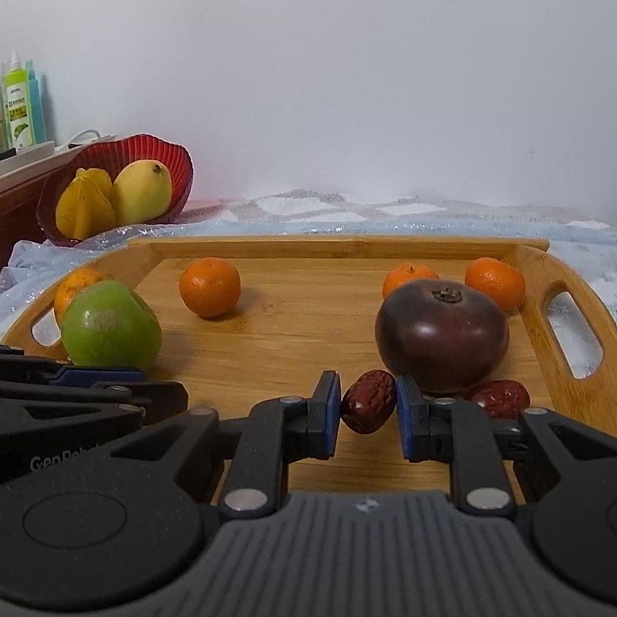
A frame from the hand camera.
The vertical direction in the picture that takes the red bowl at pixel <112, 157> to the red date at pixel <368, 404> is down.
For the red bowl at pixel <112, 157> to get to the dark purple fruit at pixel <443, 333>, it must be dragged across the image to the right.
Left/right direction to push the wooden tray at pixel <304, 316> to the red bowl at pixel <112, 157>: left.
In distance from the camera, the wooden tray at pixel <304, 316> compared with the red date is farther.
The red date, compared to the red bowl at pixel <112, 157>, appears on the right side in the image.
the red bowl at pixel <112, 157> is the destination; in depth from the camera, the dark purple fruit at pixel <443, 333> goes farther
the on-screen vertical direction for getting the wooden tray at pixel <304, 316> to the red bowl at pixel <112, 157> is up
